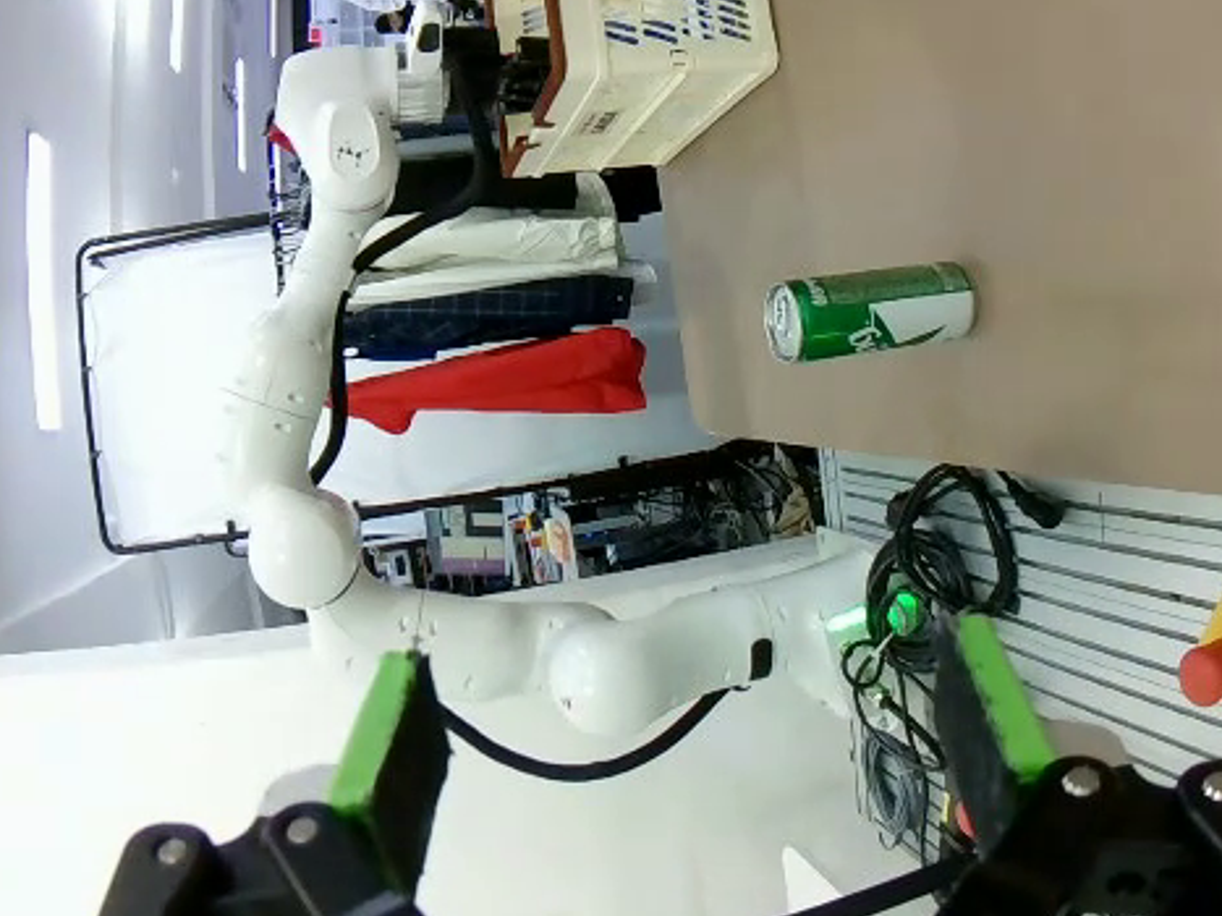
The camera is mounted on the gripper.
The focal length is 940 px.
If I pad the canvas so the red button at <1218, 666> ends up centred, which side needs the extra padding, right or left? right
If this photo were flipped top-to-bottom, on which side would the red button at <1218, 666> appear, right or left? right
